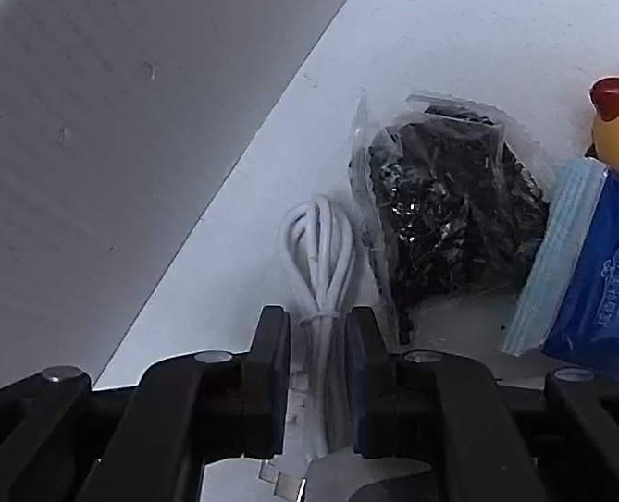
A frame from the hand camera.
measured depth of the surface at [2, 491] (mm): 66
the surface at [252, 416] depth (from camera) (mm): 109
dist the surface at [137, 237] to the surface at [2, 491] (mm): 104
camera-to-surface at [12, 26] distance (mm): 95
